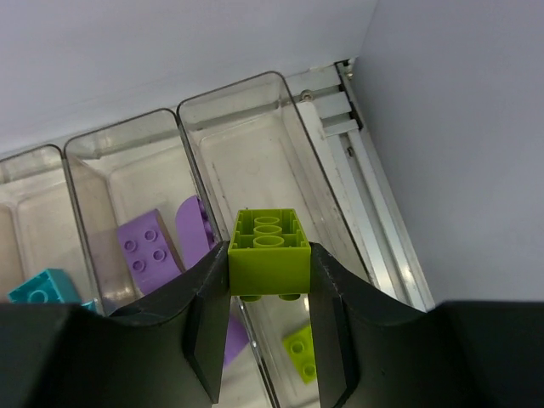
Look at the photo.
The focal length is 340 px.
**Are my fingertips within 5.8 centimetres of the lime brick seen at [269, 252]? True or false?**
true

